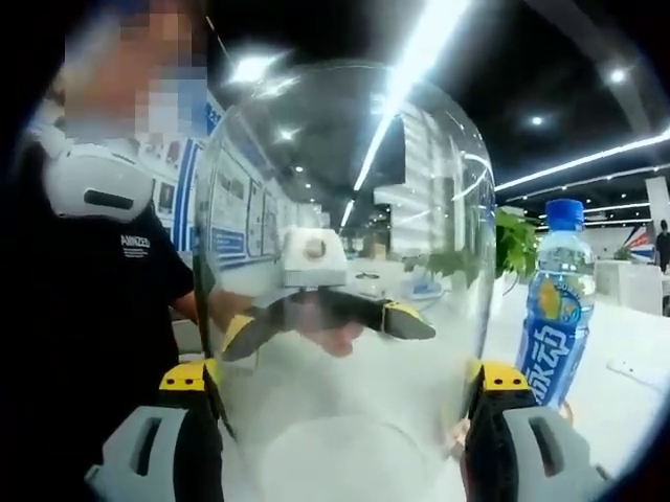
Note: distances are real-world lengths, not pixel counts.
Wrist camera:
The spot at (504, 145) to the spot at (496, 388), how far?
Estimated: 375.8 cm.
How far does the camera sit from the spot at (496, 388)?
The spot at (496, 388) sits about 6.3 cm away.
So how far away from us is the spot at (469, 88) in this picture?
Around 163.4 cm.
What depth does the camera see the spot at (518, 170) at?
It's about 283.7 cm away.
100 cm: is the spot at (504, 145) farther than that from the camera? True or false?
True
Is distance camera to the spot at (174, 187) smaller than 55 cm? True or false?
False
